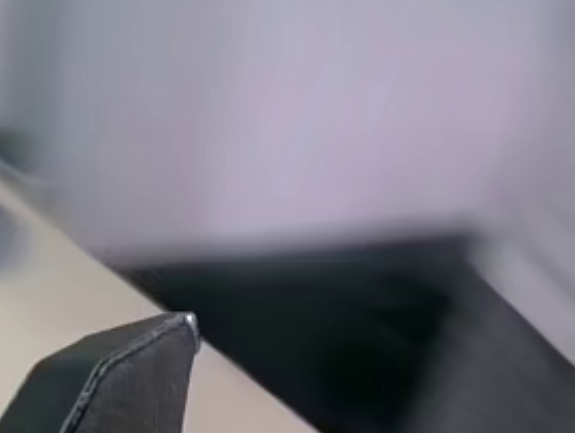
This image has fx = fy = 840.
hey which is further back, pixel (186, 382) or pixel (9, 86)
Pixel (9, 86).
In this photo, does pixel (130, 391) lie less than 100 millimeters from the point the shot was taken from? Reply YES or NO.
YES.
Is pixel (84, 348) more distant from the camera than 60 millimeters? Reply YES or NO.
YES.
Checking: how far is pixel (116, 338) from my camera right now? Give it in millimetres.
92 millimeters.
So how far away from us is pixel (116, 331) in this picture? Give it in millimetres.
97 millimeters.
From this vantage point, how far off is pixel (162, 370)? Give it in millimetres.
93 millimeters.
